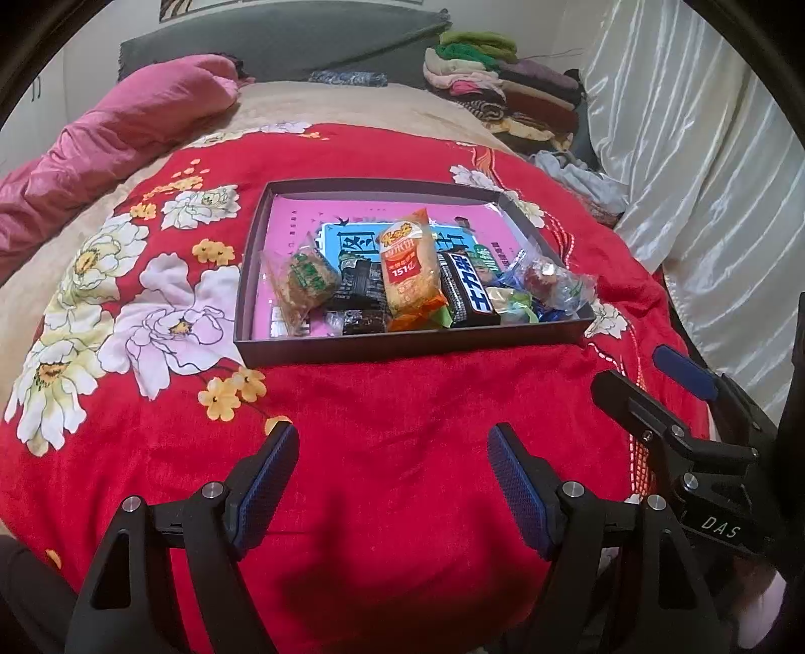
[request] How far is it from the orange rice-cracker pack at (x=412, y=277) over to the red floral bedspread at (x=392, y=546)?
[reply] around 166 mm
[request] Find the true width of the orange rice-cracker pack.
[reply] around 39 mm
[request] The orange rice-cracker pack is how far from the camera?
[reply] around 200 mm
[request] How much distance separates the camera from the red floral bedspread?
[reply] around 149 mm
